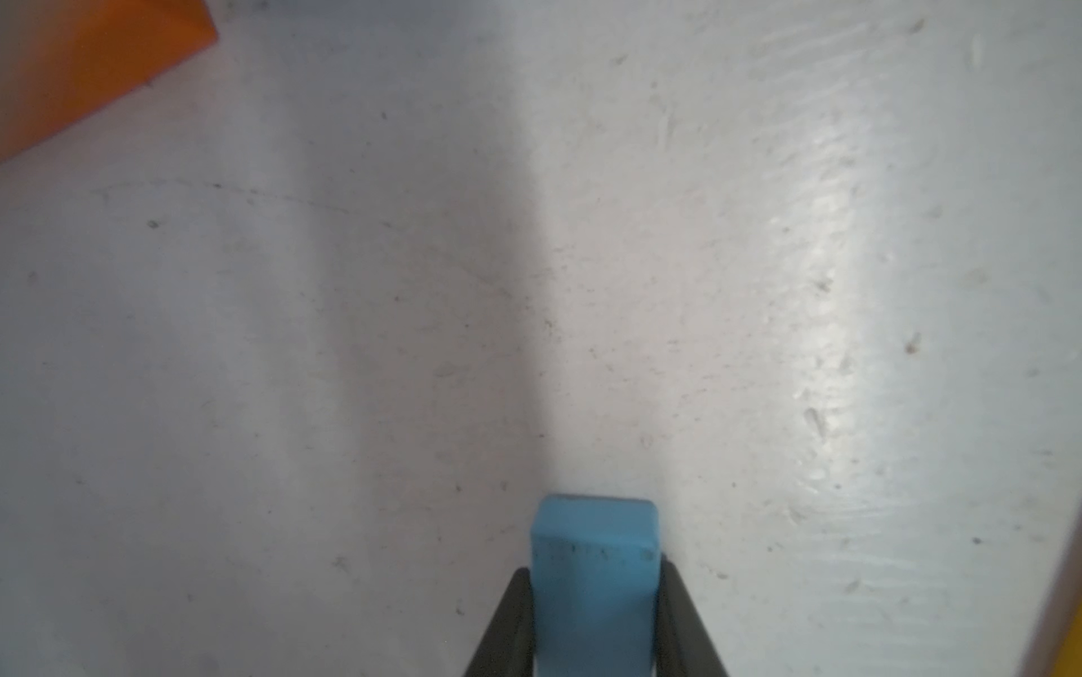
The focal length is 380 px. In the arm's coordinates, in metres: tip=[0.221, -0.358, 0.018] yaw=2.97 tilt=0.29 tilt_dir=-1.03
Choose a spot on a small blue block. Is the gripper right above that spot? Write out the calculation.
Small blue block: pixel (595, 528)
Where the gripper would land: (570, 573)
Offset right in the image ≈ 0.008 m
Offset up in the image ≈ 0.021 m
Image right, in the arm's axes = (cos(yaw), sin(yaw)) = (cos(2.97), sin(2.97)) = (-0.985, 0.171)
Image up, in the arm's axes = (-sin(yaw), cos(yaw)) = (-0.171, -0.985)
Move = offset right × image right + offset up × image up = 0.008 × (-0.985, 0.171) + 0.021 × (-0.171, -0.985) = (-0.011, -0.019) m
Goal = tip + move = (0.221, -0.358) + (-0.011, -0.019) = (0.210, -0.377) m
Length of the move = √((-0.011)² + (-0.019)²) = 0.022 m
Lined up (within 0.02 m)? 0.022 ≥ 0.02, so no
